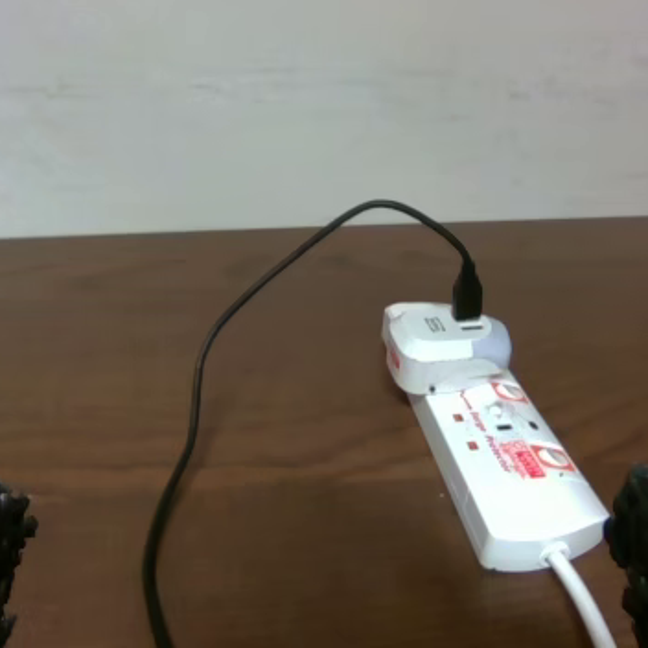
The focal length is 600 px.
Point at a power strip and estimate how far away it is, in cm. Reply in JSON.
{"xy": [531, 509], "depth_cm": 27.8}
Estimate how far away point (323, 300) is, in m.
0.498
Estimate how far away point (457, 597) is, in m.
0.268
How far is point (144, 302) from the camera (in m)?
0.496
